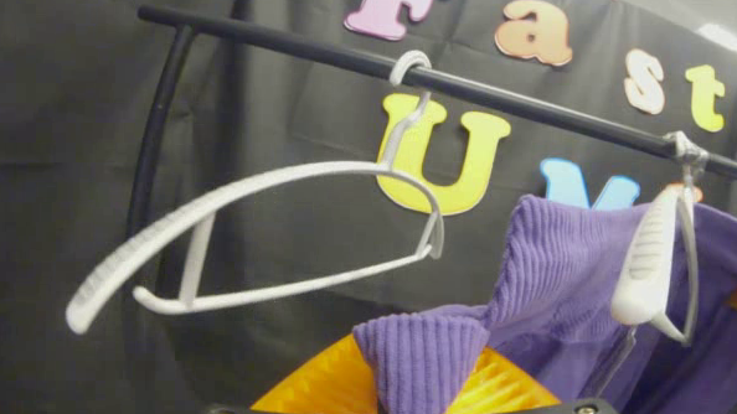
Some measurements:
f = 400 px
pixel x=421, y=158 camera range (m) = 1.012
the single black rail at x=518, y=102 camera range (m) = 0.284
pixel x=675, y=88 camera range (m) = 1.071
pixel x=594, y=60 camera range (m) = 1.043
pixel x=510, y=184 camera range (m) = 1.001
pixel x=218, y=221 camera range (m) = 0.956
